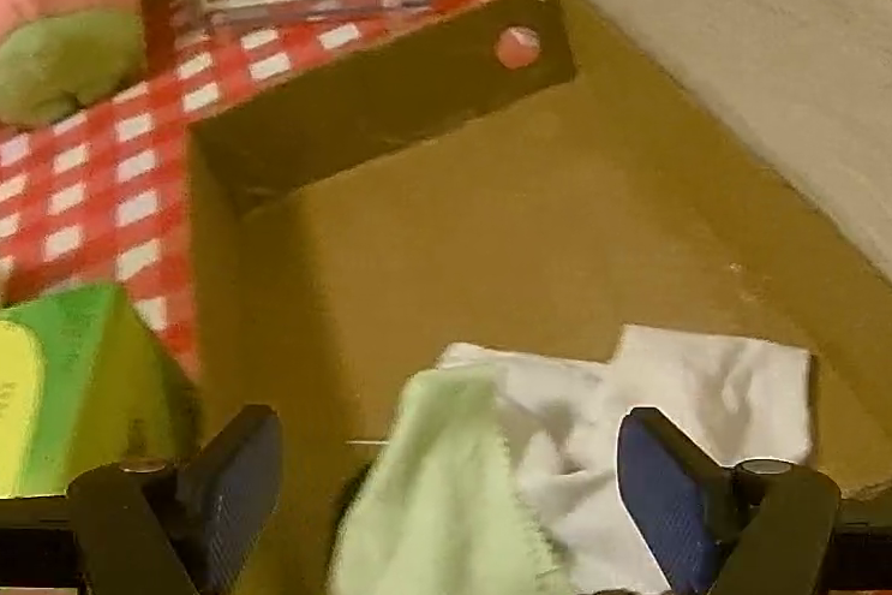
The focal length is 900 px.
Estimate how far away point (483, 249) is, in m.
0.419
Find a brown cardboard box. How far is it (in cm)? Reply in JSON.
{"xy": [415, 195], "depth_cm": 46.4}
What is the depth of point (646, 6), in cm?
38.3
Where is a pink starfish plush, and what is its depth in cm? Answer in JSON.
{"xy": [42, 27], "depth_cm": 62.4}
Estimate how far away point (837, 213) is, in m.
0.279
